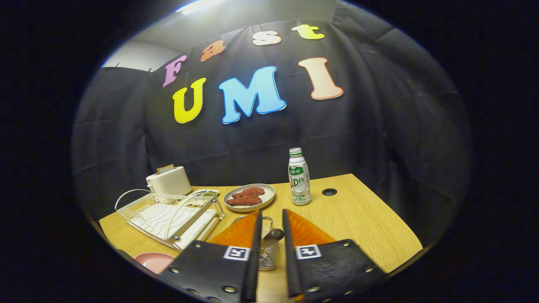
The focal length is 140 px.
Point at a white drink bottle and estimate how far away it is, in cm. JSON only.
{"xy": [299, 176], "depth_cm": 38.6}
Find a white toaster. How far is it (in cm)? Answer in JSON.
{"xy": [169, 180], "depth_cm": 51.7}
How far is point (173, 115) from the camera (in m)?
0.73
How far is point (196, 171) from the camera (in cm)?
76.1
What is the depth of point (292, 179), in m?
0.40
